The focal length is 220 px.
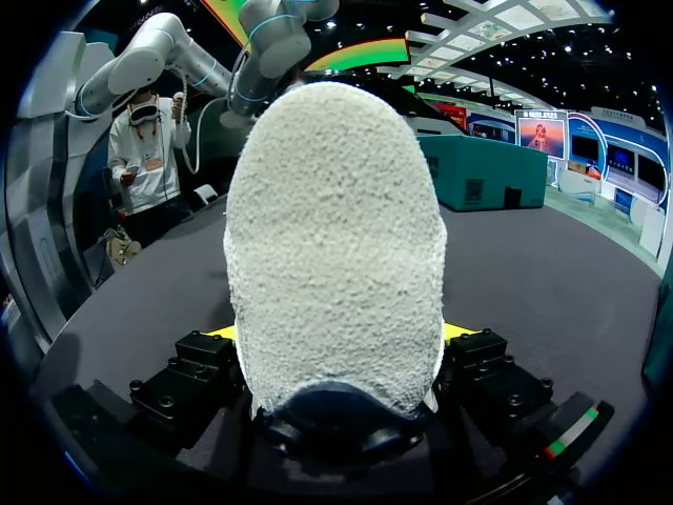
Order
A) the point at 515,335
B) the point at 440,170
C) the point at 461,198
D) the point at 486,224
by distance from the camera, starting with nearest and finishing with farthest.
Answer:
the point at 515,335, the point at 486,224, the point at 461,198, the point at 440,170

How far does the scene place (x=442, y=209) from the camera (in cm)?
38.1

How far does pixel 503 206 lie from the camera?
36.5cm

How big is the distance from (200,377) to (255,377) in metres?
0.02

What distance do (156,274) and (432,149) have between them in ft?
1.80

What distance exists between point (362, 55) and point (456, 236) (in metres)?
6.27

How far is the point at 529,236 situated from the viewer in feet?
0.82

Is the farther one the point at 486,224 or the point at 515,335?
the point at 486,224

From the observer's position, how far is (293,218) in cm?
5.5

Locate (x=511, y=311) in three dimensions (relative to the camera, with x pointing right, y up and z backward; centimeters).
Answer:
(13.6, -5.6, -13.3)

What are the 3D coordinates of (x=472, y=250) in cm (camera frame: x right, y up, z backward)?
(15.5, -1.0, -23.2)

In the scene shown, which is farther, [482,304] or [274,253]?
[482,304]

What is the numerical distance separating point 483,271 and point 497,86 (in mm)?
8284

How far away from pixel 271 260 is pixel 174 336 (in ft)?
0.53

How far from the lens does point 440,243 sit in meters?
0.06

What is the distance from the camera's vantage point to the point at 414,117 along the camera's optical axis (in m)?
2.27

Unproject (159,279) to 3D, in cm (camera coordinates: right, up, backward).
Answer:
(-23.9, -4.9, -21.8)

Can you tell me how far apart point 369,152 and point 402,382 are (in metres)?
0.06

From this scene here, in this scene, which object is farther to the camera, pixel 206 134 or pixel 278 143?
pixel 206 134

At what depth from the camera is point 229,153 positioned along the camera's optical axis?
2.27m

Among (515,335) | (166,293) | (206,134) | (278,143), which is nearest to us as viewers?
(278,143)

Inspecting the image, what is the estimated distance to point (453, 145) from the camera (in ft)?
1.10

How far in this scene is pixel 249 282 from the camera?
58 millimetres
